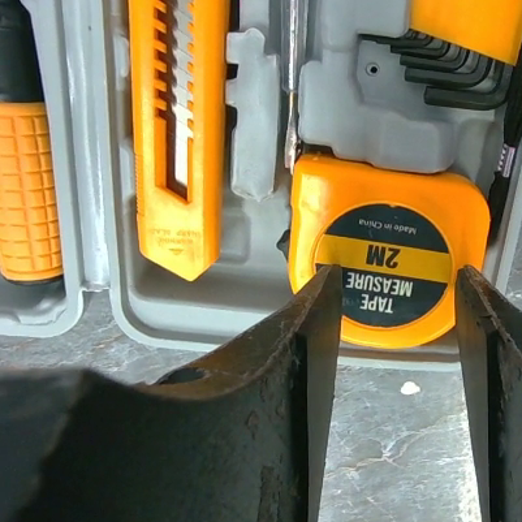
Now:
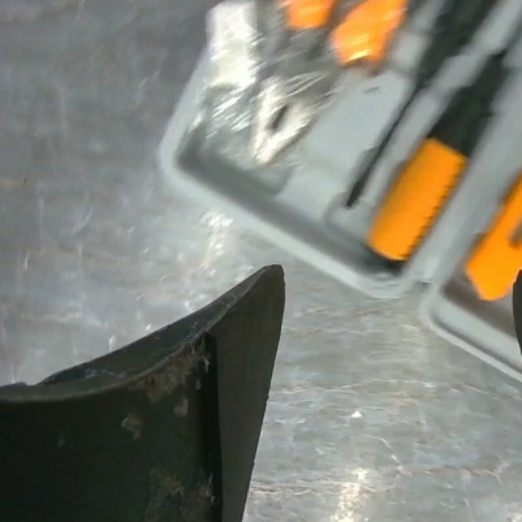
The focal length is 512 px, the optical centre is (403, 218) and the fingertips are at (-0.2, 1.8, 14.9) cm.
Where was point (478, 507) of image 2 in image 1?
[387, 499]
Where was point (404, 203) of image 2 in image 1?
out of view
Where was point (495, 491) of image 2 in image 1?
[397, 477]
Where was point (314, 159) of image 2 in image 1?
out of view
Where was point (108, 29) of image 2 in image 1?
out of view
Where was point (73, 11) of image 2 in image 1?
out of view
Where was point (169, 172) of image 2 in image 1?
out of view
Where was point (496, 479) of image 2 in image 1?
[389, 464]
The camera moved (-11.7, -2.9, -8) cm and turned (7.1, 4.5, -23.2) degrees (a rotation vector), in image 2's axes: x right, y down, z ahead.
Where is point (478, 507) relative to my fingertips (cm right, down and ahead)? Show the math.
In image 1: (387, 499)
Lens distortion: small
Without the rotation = (387, 499) rotated by (-7.1, -4.5, 23.2) degrees = (211, 550)
Shift in x = 211 - 478 = -267 px
Pixels from centre = 211 - 403 = -192 px
Depth = (focal length * move right - pixels from centre * move ahead) / shift = (512 * (-11.7) - (-192) * (-8)) / (-267) = (-5990.4 - 1536) / (-267) = -7526.4 / (-267) = 28.2 cm
Right of the camera ~ 4.1 cm
Down from the camera ~ 16.1 cm
Offset = (right, down, depth) - fingertips = (4.1, 16.1, 28.2) - (-0.2, 1.8, 14.9) = (4.3, 14.3, 13.3) cm
Would the fingertips close on that exact spot? no
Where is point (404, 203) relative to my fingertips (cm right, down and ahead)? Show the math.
In image 1: out of view, so can't triangulate
Depth by eye ~ 21.6 cm
Right of the camera = (x - centre x) * depth / focal length = (404 - 403) * 21.6 / 512 = 0.0 cm
Down from the camera = (y - centre y) * depth / focal length = (203 - 218) * 21.6 / 512 = -0.6 cm
Offset = (right, down, depth) - fingertips = (0.0, -0.6, 21.6) - (-0.2, 1.8, 14.9) = (0.2, -2.4, 6.7) cm
Would the fingertips close on that exact spot? no
